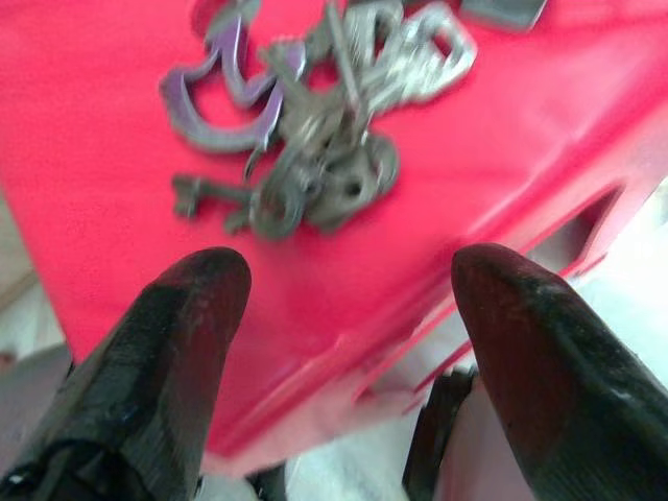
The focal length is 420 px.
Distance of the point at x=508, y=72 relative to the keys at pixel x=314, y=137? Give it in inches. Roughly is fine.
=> approx. 2 inches
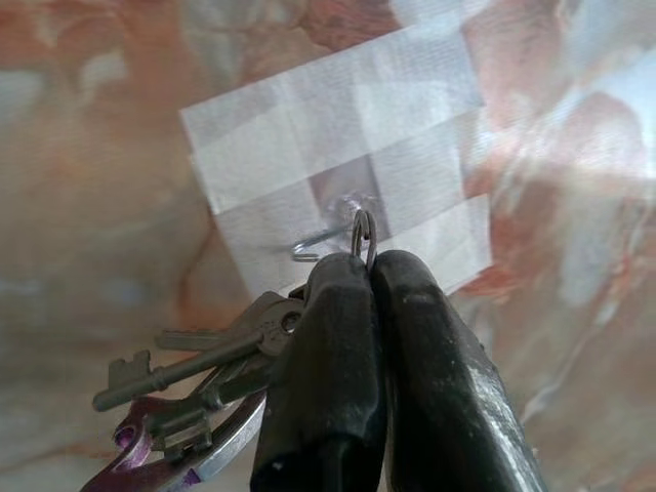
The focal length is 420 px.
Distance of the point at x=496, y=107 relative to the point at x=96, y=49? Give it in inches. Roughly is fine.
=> approx. 6 inches
